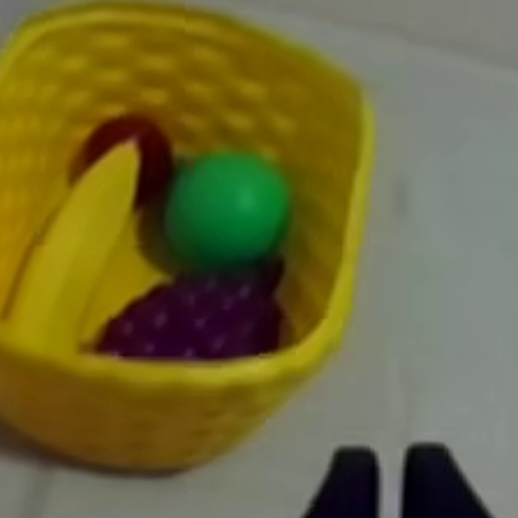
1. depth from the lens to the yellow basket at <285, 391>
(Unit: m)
0.349 meters
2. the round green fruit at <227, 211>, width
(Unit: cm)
6.2 centimeters
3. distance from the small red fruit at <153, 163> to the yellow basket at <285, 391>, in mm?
183 millimeters
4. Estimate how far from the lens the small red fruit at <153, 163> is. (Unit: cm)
47.5 centimeters
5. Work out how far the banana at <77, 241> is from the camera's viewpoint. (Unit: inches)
16.6 inches
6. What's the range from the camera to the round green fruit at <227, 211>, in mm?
437 millimeters
